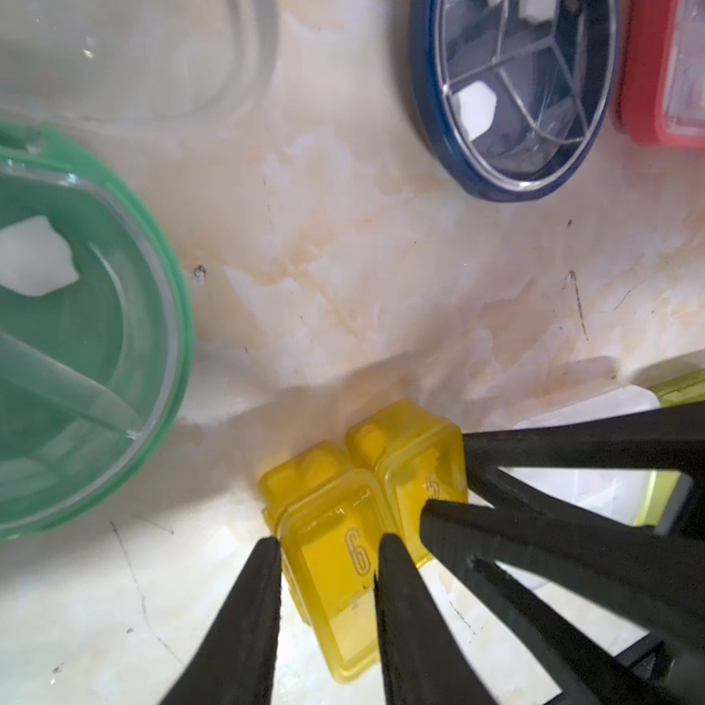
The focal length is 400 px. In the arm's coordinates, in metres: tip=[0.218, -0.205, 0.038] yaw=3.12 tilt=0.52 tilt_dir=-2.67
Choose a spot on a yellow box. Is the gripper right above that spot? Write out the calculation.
Yellow box: pixel (409, 444)
Where the gripper would land: (317, 557)
Offset right in the picture ~ 0.032 m
Offset up in the picture ~ 0.020 m
Picture right, in the arm's axes = (cos(yaw), sin(yaw)) = (cos(3.12), sin(3.12)) = (-1.000, 0.022)
Picture up, in the arm's axes = (-sin(yaw), cos(yaw)) = (-0.022, -1.000)
Move = offset right * picture right + offset up * picture up = 0.032 * (-1.000, 0.022) + 0.020 * (-0.022, -1.000) = (-0.032, -0.019) m
Target = tip + move = (0.218, -0.205) + (-0.032, -0.019) = (0.186, -0.224) m
Distance to move = sqrt((-0.032)**2 + (-0.019)**2) = 0.037 m
Lined up (within 0.02 m)? 0.037 >= 0.02, so no
